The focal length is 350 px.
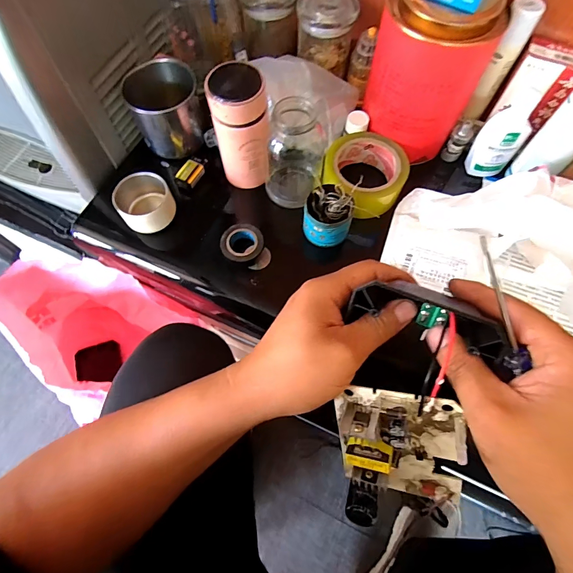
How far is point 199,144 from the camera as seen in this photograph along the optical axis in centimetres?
50.4

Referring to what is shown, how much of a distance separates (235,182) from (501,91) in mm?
361

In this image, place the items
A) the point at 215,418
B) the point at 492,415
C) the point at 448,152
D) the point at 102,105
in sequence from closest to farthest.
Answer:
the point at 492,415
the point at 215,418
the point at 102,105
the point at 448,152

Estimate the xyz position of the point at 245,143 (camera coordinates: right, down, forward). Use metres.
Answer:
(-0.048, -0.168, 0.415)

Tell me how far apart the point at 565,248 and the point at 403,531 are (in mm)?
565

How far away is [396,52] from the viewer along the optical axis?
0.38 m

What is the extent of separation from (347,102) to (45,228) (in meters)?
0.50

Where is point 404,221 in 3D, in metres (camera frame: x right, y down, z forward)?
(0.150, -0.083, 0.451)

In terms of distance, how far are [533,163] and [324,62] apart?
303 mm

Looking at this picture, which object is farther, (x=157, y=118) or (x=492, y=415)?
(x=157, y=118)

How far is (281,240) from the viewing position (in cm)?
55.1

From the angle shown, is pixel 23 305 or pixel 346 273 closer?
pixel 346 273

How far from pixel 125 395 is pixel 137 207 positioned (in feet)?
0.81

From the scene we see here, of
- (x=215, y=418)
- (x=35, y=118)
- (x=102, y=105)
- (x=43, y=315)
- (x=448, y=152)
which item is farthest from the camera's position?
(x=43, y=315)

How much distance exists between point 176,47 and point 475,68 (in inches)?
14.98

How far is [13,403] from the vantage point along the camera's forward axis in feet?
2.40

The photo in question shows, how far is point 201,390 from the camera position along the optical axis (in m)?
0.24

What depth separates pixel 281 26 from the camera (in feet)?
1.62

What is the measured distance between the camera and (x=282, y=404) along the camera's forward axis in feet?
0.73

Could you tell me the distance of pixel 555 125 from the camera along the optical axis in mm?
406

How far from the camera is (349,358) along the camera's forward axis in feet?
0.71

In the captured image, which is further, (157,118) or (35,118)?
(157,118)

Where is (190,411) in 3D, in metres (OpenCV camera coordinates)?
(-0.063, 0.082, 0.232)
